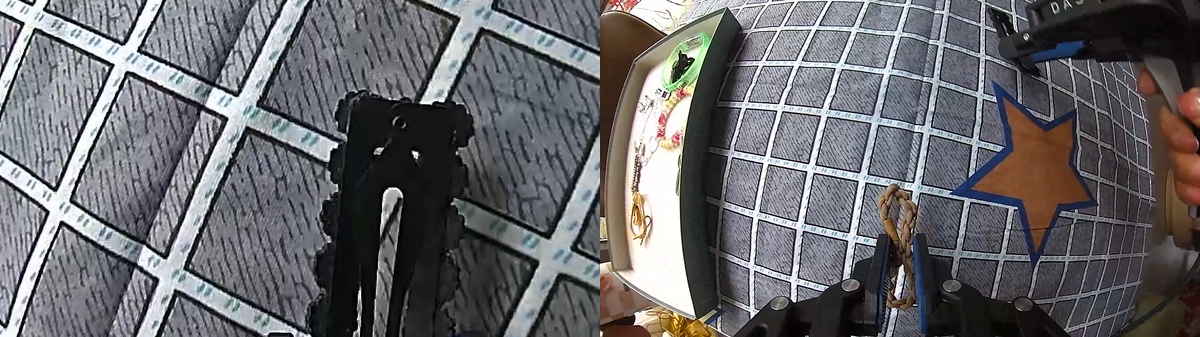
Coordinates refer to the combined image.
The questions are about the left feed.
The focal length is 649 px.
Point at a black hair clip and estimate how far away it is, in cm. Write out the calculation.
Location: (383, 316)
Edges: (319, 293), (447, 304)
Size in pixels = sqrt((447 - 319)^2 + (304 - 293)^2) = 128 px
Physical size ≈ 2.4 cm
Distance from the camera = focal length * physical size / size in pixels = 649 * 2.4 / 128 = 12.2 cm
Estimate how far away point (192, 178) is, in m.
0.153
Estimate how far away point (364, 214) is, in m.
0.120
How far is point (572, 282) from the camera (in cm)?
13.6
